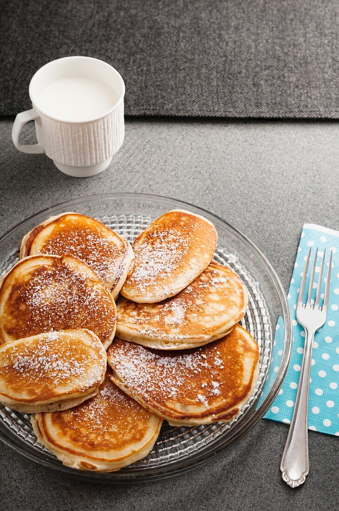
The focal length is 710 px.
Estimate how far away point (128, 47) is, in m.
0.72
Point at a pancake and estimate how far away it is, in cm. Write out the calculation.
Location: (189, 378)
Edge pixels: (112, 378), (257, 378)
Size in the image = 257 - 112 = 145 px
Actual size ≈ 10.1 cm
Depth = focal length · actual size / size in the image = 710 · 10.1 / 145 = 49.5 cm
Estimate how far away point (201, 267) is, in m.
0.54
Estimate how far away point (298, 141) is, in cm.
68.2
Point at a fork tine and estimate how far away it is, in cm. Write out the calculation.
Location: (327, 285)
Edge pixels: (324, 311), (332, 250)
Size in the image = √((332 - 324)² + (311 - 250)²) = 62 px
Actual size ≈ 4.9 cm
Depth = focal length · actual size / size in the image = 710 · 4.9 / 62 = 56.1 cm
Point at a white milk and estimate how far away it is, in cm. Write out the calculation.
Location: (76, 99)
Edge pixels: (37, 101), (116, 98)
Size in the image = √((116 - 37)² + (101 - 98)²) = 79 px
Actual size ≈ 6.6 cm
Depth = focal length · actual size / size in the image = 710 · 6.6 / 79 = 59.3 cm
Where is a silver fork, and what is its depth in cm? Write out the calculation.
Location: (301, 408)
Edge pixels: (292, 487), (317, 248)
Size in the image = √((317 - 292)² + (487 - 248)²) = 240 px
Actual size ≈ 17.4 cm
Depth = focal length · actual size / size in the image = 710 · 17.4 / 240 = 51.5 cm
